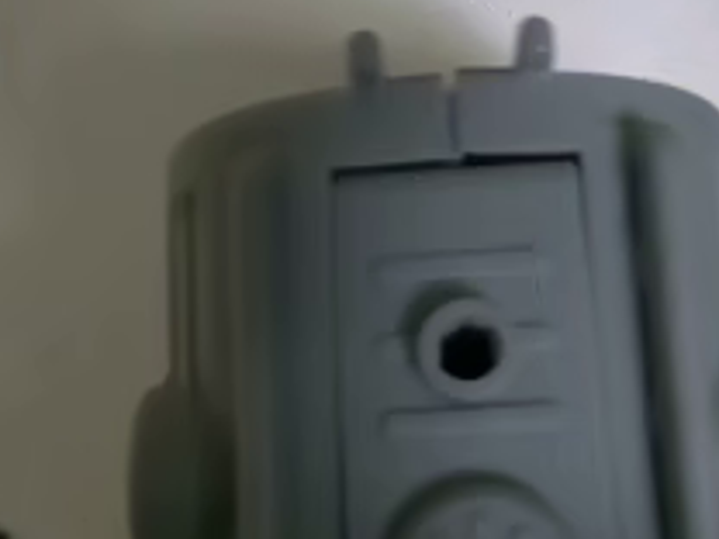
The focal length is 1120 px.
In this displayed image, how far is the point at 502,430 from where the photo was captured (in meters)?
0.082

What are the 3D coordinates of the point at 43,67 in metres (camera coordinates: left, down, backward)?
(0.041, -0.026, -0.148)

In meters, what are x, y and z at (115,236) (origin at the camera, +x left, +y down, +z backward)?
(0.031, -0.004, -0.143)

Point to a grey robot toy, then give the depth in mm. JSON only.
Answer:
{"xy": [458, 502], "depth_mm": 80}

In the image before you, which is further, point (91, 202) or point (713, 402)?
point (91, 202)

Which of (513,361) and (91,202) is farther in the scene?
(91,202)

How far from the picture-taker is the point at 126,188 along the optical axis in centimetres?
14.4

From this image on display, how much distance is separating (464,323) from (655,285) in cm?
1.5

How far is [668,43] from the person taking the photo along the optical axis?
144mm

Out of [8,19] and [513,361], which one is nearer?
[513,361]

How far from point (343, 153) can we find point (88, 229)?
64 millimetres

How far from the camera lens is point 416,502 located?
8.2cm

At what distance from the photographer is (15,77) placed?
0.148 m

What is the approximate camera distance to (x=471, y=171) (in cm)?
8.8

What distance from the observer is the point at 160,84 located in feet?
0.482

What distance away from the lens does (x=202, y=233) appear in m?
0.091
